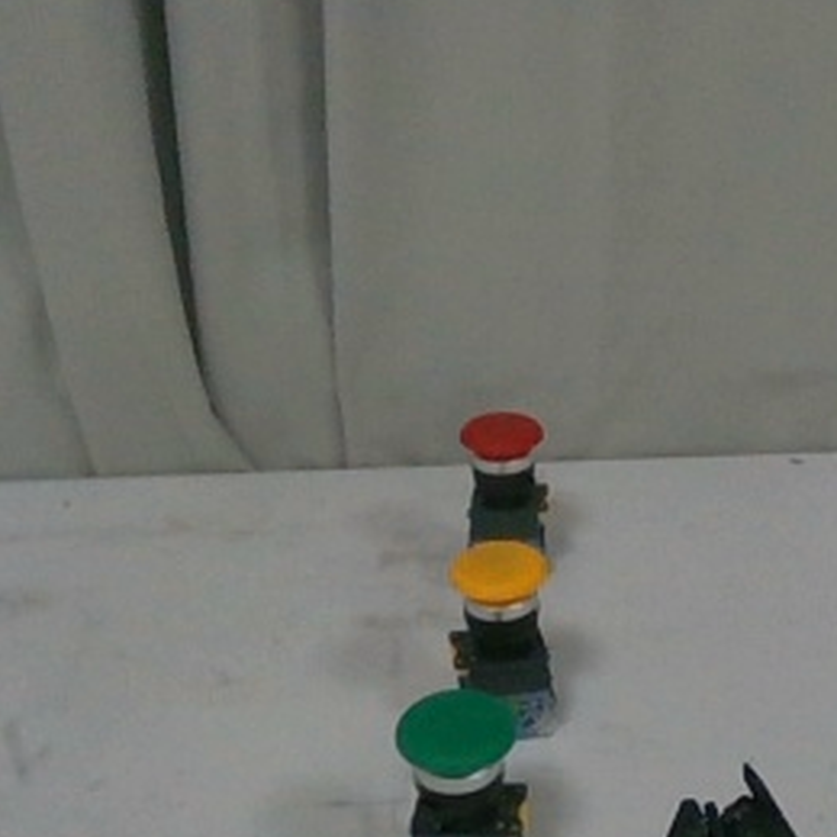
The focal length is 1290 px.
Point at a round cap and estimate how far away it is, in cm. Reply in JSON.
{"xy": [452, 732], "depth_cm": 40.1}
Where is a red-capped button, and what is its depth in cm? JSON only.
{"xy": [494, 439], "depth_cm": 57.9}
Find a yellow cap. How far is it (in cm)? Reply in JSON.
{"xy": [494, 571], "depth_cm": 48.0}
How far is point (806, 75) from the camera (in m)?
0.58
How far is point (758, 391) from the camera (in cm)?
68.6
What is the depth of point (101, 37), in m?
0.55
